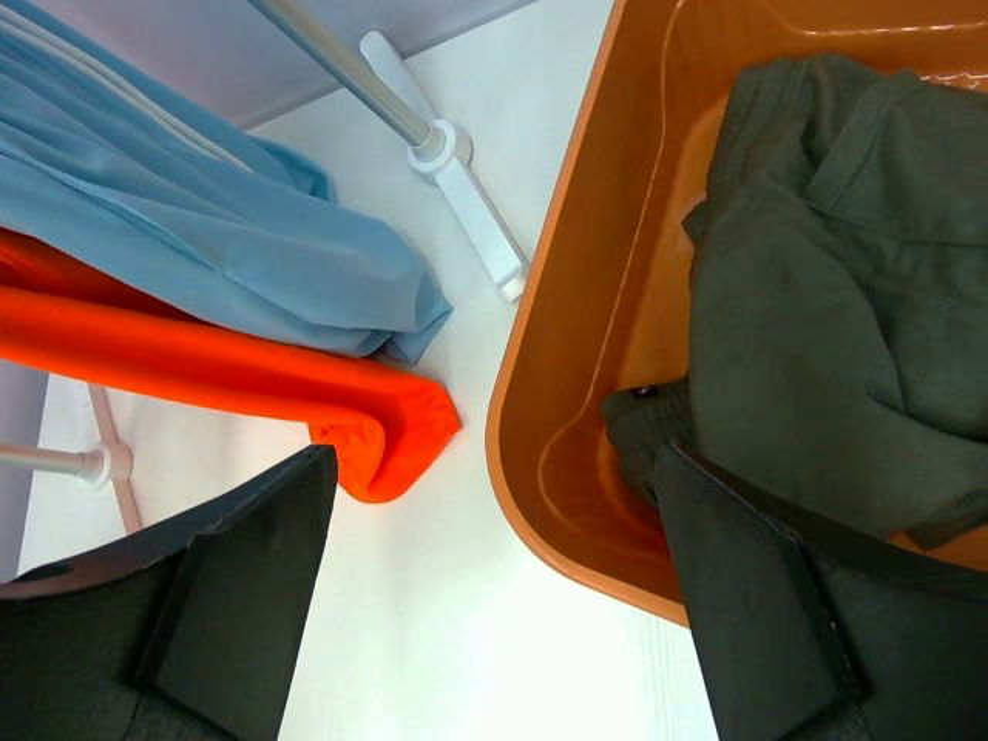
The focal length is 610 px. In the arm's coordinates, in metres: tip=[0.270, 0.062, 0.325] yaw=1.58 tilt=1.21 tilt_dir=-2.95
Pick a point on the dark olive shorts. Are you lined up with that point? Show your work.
Dark olive shorts: pixel (834, 278)
Spot straight below the gripper: (695, 520)
Gap right in the picture ≈ 0.096 m
Gap up in the picture ≈ 0.103 m
Picture right, in the arm's axes = (cos(yaw), sin(yaw)) = (cos(1.58), sin(1.58)) = (-0.009, 1.000)
Picture up, in the arm's axes = (-sin(yaw), cos(yaw)) = (-1.000, -0.009)
Move = gap right · picture right + gap up · picture up = 0.096 · (-0.009, 1.000) + 0.103 · (-1.000, -0.009) = (-0.104, 0.095) m
Target = tip + move = (0.270, 0.062) + (-0.104, 0.095) = (0.166, 0.157) m
Length of the move = √((-0.104)² + 0.095²) = 0.141 m
Lined up (within 0.02 m)? 0.141 ≥ 0.02, so no
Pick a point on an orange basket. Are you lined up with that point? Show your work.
Orange basket: pixel (571, 309)
Spot straight below the gripper: (695, 520)
Gap right in the picture ≈ -0.041 m
Gap up in the picture ≈ 0.118 m
Picture right, in the arm's axes = (cos(yaw), sin(yaw)) = (cos(1.58), sin(1.58)) = (-0.009, 1.000)
Picture up, in the arm's axes = (-sin(yaw), cos(yaw)) = (-1.000, -0.009)
Move = gap right · picture right + gap up · picture up = -0.041 · (-0.009, 1.000) + 0.118 · (-1.000, -0.009) = (-0.118, -0.042) m
Target = tip + move = (0.270, 0.062) + (-0.118, -0.042) = (0.152, 0.020) m
Length of the move = √((-0.118)² + (-0.042)²) = 0.125 m
Lined up (within 0.02 m)? 0.125 ≥ 0.02, so no
